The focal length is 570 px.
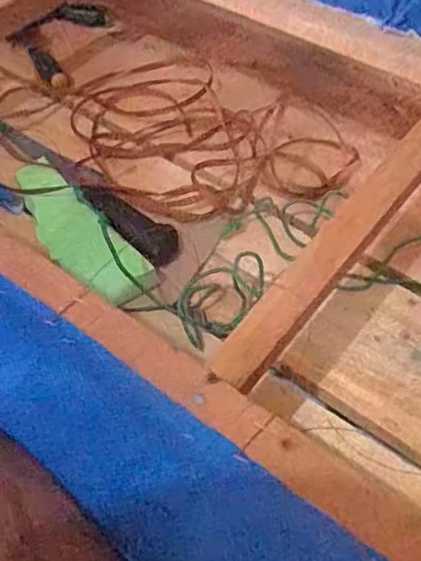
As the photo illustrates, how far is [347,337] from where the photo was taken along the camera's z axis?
535 millimetres

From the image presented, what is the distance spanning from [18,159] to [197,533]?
503 millimetres

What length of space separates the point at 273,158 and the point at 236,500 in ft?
1.478

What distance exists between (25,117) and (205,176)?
0.831 ft

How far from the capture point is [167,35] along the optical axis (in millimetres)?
880

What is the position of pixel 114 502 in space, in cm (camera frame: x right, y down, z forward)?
(-5.3, 12.3, 30.7)

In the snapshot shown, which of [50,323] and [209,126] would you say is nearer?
[50,323]

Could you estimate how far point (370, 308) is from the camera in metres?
0.557

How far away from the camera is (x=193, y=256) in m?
0.584

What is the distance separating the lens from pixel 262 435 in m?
0.326

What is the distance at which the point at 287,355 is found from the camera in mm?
525

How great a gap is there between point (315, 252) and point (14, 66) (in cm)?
56.7

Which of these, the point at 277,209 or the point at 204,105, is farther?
the point at 204,105

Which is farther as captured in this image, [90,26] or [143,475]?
[90,26]

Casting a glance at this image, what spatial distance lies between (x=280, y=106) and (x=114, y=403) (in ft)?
1.504

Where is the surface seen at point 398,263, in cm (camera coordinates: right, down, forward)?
(19.0, -1.7, 58.6)

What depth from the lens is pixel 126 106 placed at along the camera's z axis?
74.1 cm

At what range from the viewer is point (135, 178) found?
666 millimetres

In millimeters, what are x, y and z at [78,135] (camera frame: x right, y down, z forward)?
(-164, -180, 706)

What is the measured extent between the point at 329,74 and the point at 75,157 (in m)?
0.381

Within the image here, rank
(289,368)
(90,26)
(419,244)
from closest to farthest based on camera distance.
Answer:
(289,368) → (419,244) → (90,26)

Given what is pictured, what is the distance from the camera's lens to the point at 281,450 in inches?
12.65

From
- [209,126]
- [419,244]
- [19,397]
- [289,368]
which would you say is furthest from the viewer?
[209,126]
